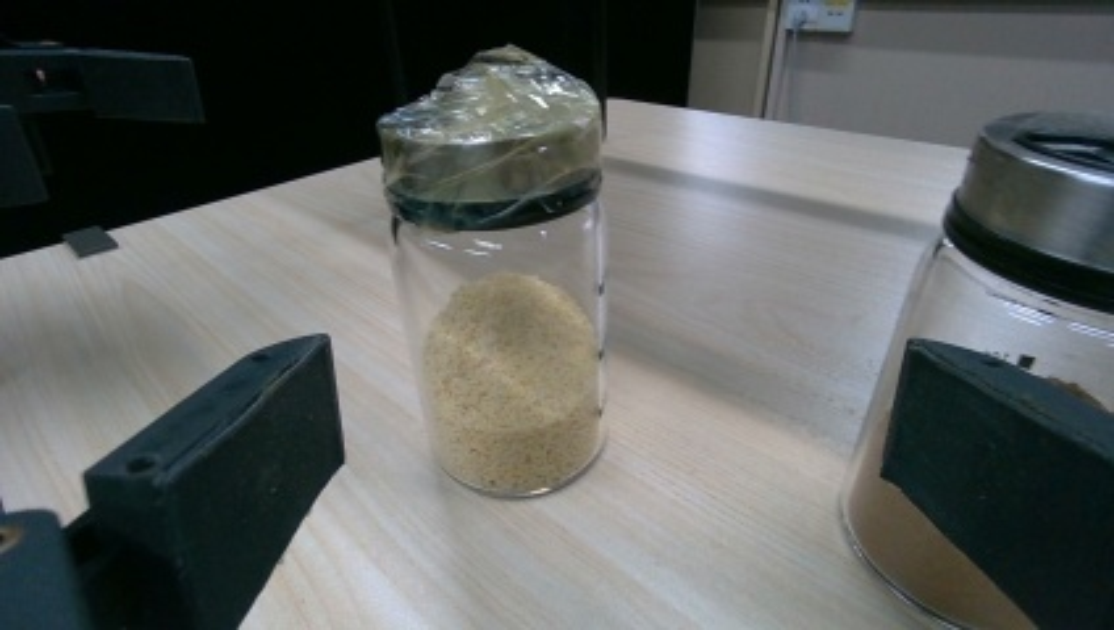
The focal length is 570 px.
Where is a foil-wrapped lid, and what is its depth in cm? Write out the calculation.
Location: (492, 140)
Endpoints: (381, 149), (600, 127)
Apparent span = sqrt((600 - 381)^2 + (149 - 127)^2) = 220 px
Actual span ≈ 5.1 cm
Depth = focal length * actual span / apparent span = 570 * 5.1 / 220 = 13.2 cm
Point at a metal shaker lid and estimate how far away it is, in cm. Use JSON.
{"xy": [1031, 213], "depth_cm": 9.6}
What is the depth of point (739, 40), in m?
1.661
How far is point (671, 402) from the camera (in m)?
0.208
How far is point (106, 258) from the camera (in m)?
0.332
